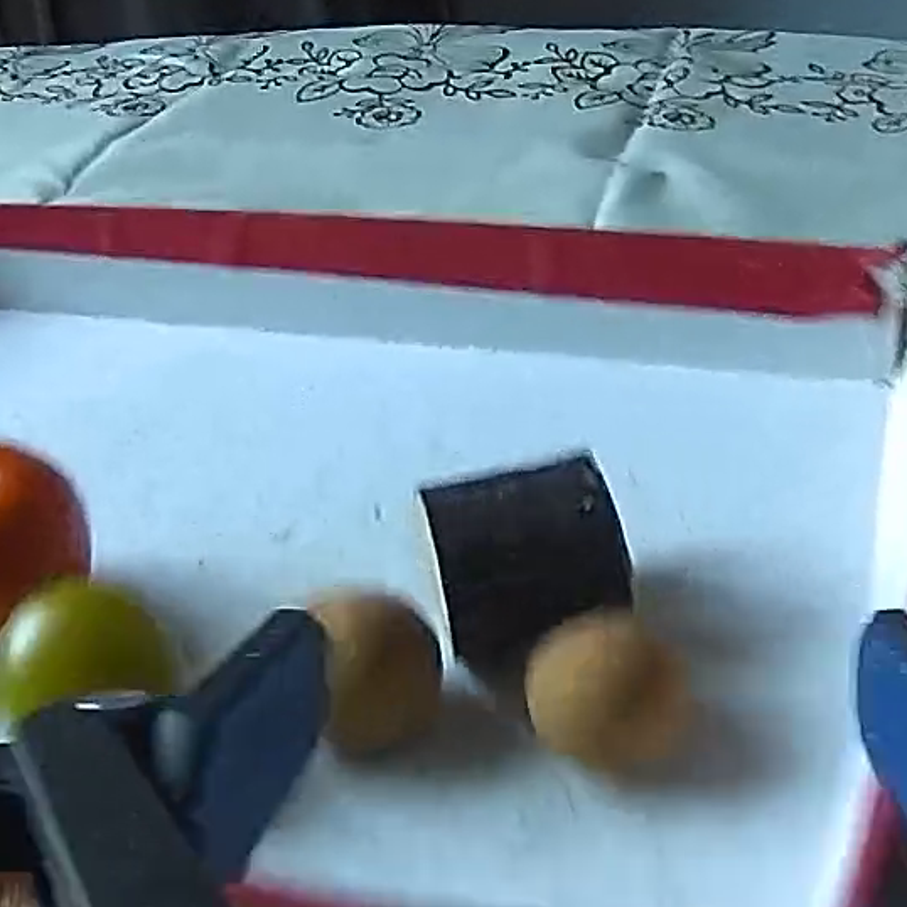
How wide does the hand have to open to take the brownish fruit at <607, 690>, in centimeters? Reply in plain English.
The brownish fruit at <607, 690> has a width of 2.6 centimeters.
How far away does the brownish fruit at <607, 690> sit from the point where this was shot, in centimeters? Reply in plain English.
The estimated depth of the brownish fruit at <607, 690> from the camera is 19.6 centimeters.
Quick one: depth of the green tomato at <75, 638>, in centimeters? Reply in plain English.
In camera coordinates, the green tomato at <75, 638> has a depth of 19.3 centimeters.
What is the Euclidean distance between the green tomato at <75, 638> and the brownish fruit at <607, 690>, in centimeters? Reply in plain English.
The brownish fruit at <607, 690> lies at a distance from the green tomato at <75, 638> of about 8.9 centimeters.
